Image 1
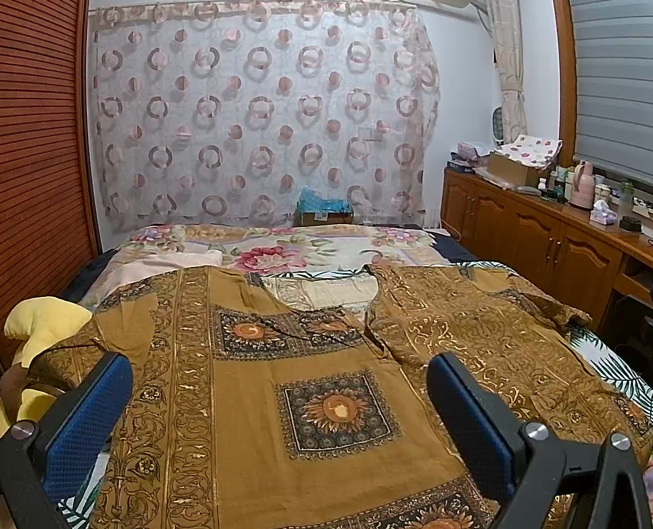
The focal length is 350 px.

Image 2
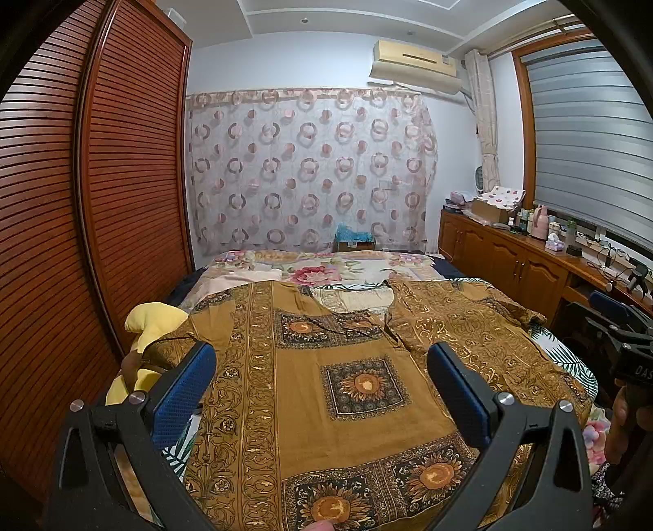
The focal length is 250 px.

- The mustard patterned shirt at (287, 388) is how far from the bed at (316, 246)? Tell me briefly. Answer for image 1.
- About 1116 mm.
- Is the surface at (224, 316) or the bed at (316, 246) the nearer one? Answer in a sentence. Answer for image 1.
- That would be the surface at (224, 316).
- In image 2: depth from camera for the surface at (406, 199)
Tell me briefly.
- About 2151 mm.
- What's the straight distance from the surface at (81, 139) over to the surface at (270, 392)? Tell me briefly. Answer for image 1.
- About 1231 mm apart.
